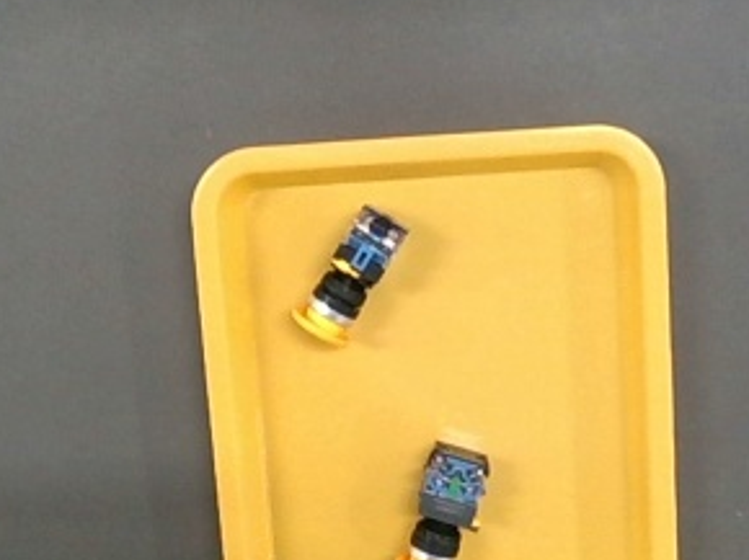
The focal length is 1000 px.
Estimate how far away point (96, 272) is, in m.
0.606
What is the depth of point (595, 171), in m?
0.579
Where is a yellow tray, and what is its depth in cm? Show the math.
Position in the image: (510, 329)
Edge pixels: (213, 427), (670, 406)
Apparent size = sqrt((670 - 213)^2 + (427 - 406)^2) = 457 px
Physical size ≈ 26.5 cm
Distance = focal length * physical size / apparent size = 1000 * 26.5 / 457 = 58.0 cm
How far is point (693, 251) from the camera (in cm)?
58.8
